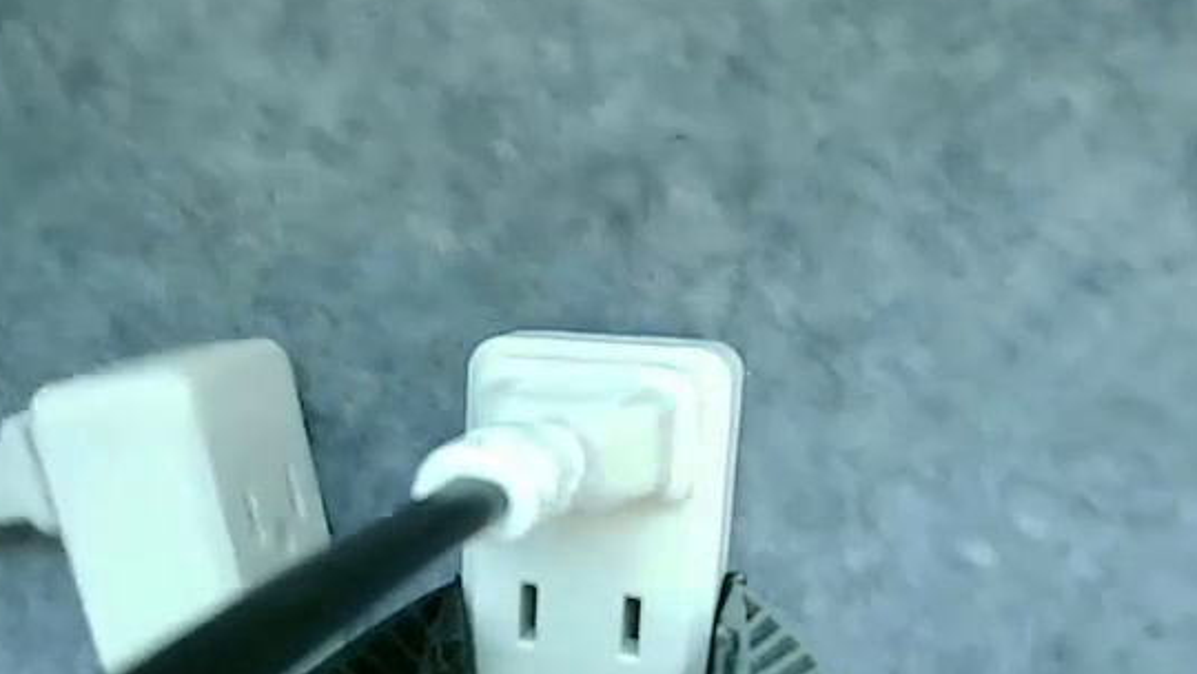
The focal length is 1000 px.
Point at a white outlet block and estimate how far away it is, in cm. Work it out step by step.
Location: (590, 608)
Edge pixels: (464, 559), (723, 572)
Size in the image = sqrt((723 - 464)**2 + (572 - 559)**2) = 259 px
Actual size ~ 3.1 cm
Depth = focal length * actual size / size in the image = 1000 * 3.1 / 259 = 12.0 cm
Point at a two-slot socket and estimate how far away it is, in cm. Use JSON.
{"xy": [526, 590], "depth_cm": 12.3}
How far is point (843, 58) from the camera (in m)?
0.115
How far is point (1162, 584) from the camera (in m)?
0.119
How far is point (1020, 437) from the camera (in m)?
0.119
